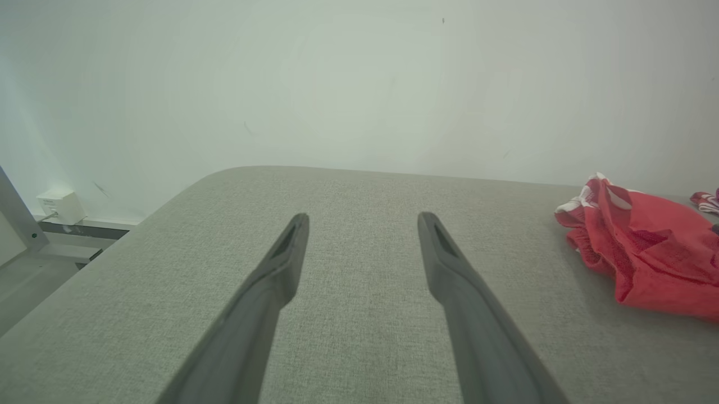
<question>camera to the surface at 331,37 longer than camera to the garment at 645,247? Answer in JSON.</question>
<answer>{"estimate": true}</answer>
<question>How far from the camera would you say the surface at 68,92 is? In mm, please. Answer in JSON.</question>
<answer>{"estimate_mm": 593}</answer>
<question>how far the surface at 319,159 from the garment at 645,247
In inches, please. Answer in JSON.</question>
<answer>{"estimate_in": 22.2}</answer>
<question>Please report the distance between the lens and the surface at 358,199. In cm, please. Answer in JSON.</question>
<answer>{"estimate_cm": 37.0}</answer>
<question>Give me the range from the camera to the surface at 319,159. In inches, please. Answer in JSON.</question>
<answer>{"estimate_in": 25.2}</answer>
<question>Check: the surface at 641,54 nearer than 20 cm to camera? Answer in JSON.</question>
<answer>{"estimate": false}</answer>
